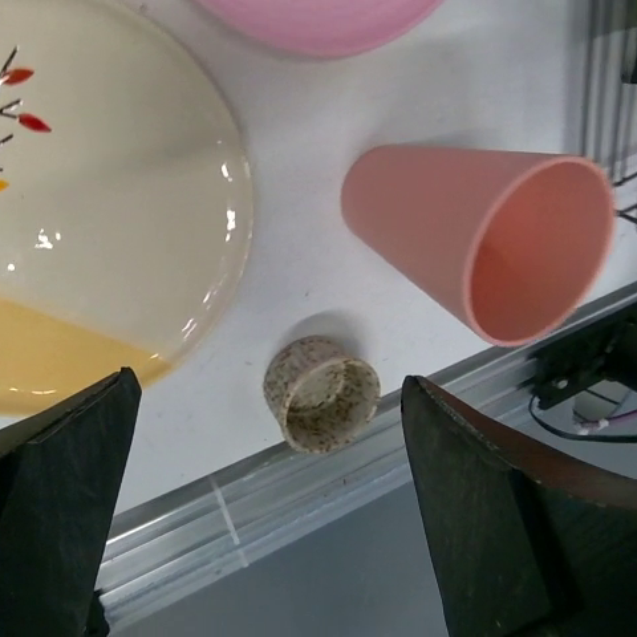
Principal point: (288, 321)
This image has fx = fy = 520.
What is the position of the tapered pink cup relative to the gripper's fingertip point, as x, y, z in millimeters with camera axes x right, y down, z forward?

[123, -67, 137]

